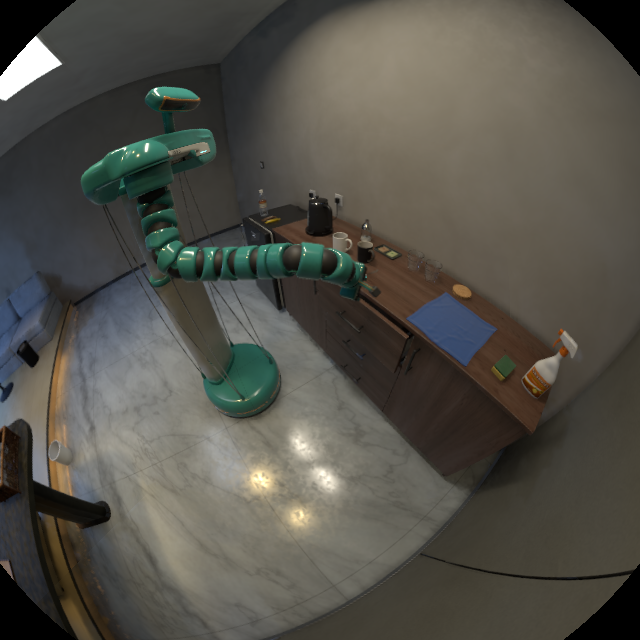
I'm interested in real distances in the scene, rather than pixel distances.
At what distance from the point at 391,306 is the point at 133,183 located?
100.9cm

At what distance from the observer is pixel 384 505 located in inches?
41.42

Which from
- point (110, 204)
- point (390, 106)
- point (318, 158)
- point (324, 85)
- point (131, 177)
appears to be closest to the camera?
point (131, 177)

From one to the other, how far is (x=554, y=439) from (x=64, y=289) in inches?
213.42

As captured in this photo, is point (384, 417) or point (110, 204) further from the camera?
point (110, 204)

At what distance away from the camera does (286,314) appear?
7.171ft

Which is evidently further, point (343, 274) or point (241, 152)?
point (241, 152)

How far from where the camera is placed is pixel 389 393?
4.102 feet

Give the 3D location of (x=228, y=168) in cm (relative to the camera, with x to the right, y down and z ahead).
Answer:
(-141.2, -233.8, 305.1)

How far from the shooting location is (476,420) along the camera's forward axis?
0.759 m

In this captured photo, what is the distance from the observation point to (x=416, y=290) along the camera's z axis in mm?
1046

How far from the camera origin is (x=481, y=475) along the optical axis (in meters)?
1.078

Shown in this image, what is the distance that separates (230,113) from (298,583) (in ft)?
15.172

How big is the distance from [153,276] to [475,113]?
5.040 feet

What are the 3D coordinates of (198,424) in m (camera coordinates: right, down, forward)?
(-0.841, 0.724, 1.426)

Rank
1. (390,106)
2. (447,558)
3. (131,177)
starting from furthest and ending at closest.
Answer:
(390,106)
(447,558)
(131,177)

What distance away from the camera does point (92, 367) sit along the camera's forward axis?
1.717 m

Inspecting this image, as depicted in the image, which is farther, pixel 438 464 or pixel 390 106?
pixel 438 464

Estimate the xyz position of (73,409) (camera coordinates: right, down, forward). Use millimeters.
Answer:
(-2382, 865, 1348)

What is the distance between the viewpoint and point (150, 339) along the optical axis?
1.997m

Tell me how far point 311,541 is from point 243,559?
40.6cm

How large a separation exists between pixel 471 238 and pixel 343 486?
1.469 metres

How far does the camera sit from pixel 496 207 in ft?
2.488
